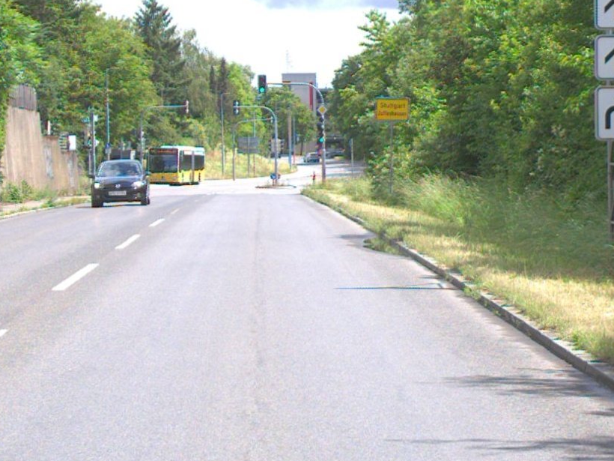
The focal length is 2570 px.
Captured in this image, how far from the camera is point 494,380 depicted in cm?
1717

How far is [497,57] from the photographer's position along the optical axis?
69.0m

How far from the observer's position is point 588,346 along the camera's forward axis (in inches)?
753

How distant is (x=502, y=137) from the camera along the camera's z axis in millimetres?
69876

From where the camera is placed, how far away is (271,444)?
13.1 metres

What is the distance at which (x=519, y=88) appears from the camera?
65547 mm

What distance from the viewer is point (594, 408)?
15.4 m

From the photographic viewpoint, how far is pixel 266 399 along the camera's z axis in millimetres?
15594
